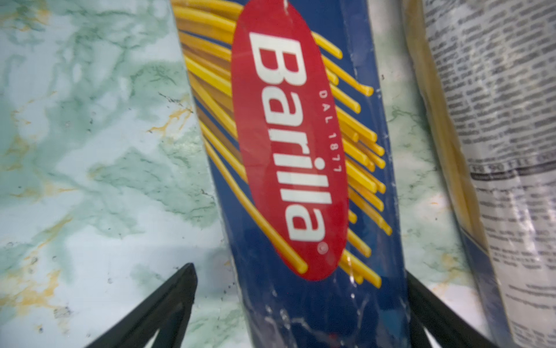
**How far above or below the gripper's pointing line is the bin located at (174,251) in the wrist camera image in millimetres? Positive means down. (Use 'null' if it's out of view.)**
null

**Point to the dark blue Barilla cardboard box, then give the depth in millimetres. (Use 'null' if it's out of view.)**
(289,144), 62mm

